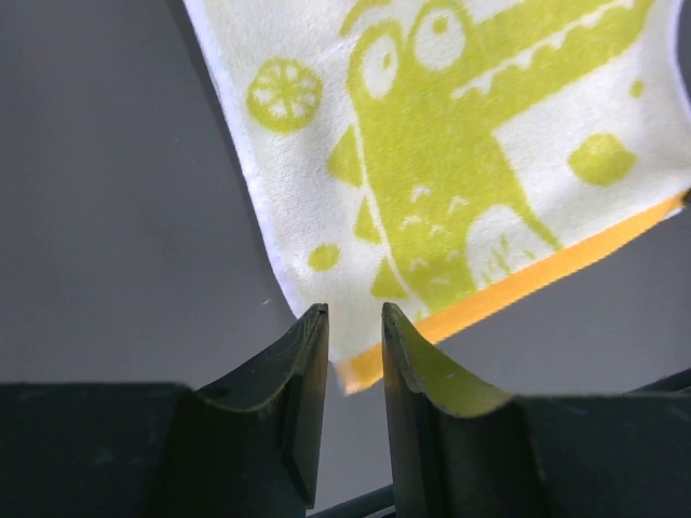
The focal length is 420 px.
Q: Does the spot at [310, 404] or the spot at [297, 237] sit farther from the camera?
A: the spot at [297, 237]
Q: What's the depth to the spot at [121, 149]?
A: 171 mm
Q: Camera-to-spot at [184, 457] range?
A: 37 mm
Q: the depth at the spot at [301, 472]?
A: 84 mm
